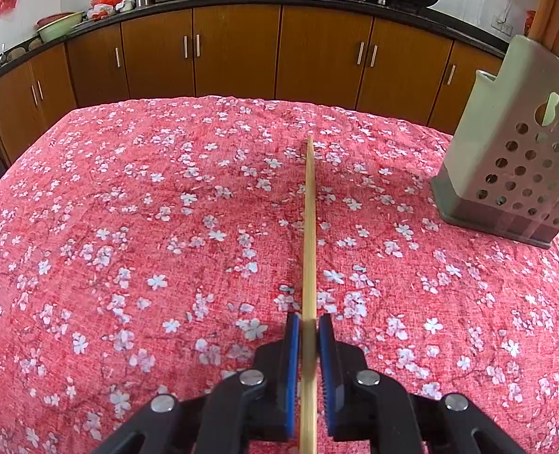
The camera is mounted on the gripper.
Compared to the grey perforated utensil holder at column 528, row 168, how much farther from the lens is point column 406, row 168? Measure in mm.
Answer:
88
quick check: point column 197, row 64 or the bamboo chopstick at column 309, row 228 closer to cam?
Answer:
bamboo chopstick at column 309, row 228
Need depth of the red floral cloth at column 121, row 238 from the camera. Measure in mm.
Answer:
156
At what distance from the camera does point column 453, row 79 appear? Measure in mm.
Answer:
1023
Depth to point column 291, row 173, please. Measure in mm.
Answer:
206
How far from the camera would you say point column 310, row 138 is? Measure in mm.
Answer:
241
